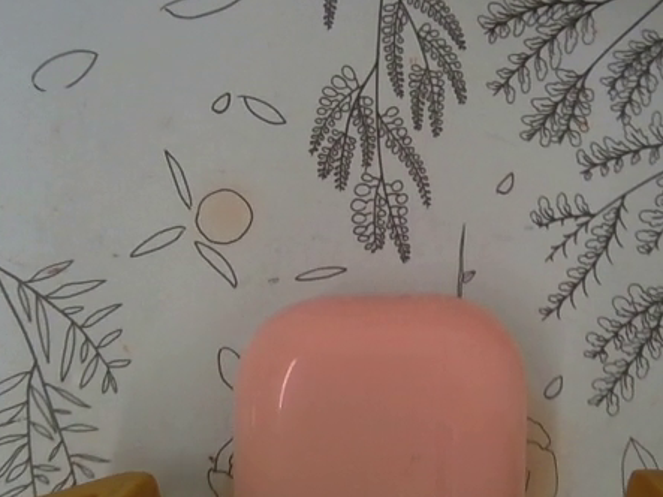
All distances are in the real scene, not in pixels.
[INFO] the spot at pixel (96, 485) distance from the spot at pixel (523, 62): 0.10 m
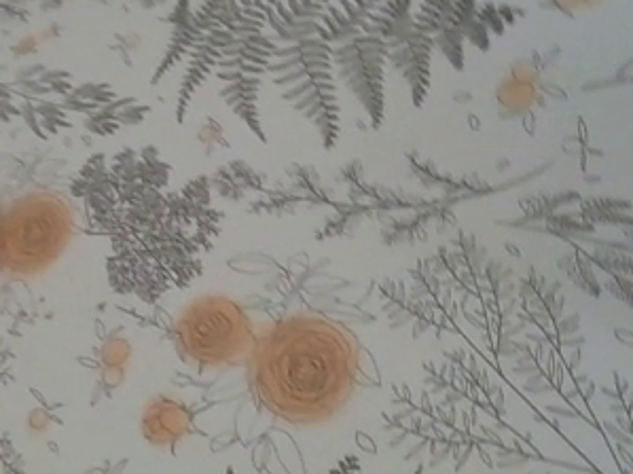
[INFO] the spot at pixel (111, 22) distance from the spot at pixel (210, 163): 0.11 m
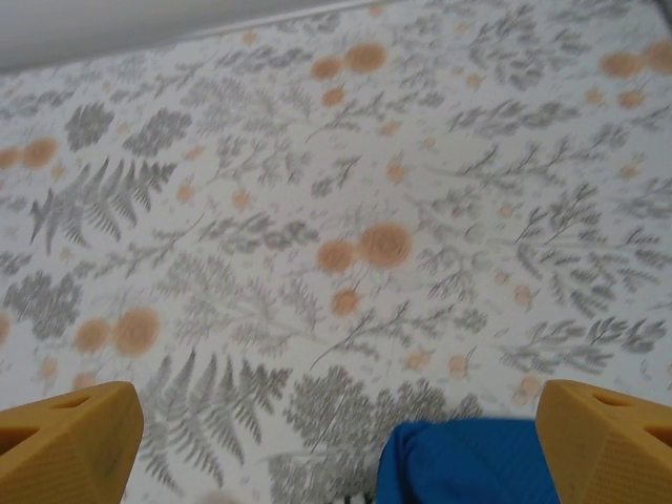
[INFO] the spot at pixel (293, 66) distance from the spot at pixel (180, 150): 0.14 m
